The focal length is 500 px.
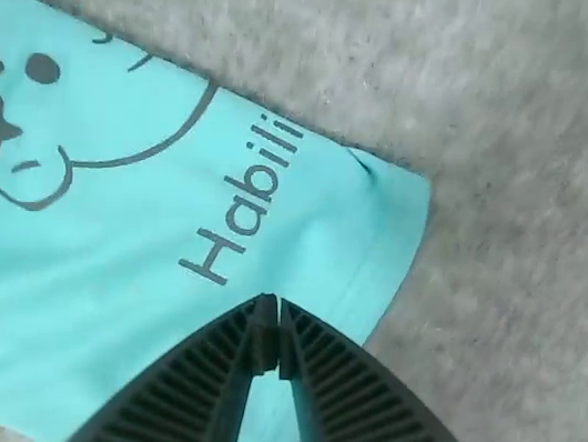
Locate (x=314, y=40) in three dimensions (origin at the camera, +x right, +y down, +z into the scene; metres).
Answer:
(0.008, -0.068, 0.189)

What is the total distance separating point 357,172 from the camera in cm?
19.5

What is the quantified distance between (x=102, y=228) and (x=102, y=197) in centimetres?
1.1

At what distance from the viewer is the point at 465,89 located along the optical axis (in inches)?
7.71

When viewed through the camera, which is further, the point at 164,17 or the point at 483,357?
the point at 483,357

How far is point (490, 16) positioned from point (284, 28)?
0.262 feet

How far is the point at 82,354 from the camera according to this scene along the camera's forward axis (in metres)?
0.196

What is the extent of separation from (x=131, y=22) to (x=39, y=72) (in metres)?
0.036

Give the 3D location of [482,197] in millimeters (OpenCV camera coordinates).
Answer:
(77, -10, 202)

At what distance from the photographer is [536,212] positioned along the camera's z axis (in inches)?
8.08

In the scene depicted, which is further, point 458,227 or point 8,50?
point 458,227

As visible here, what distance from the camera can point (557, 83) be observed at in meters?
0.198

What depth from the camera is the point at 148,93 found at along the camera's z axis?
0.596ft

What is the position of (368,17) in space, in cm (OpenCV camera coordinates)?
(2.8, -7.7, 18.9)

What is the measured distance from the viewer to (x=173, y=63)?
0.185 meters

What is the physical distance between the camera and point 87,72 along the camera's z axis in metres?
0.179

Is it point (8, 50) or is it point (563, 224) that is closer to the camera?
point (8, 50)

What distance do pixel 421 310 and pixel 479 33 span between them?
112 mm

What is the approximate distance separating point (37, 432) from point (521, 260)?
21.0cm

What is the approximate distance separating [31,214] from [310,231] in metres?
0.101

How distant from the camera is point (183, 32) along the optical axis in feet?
0.609
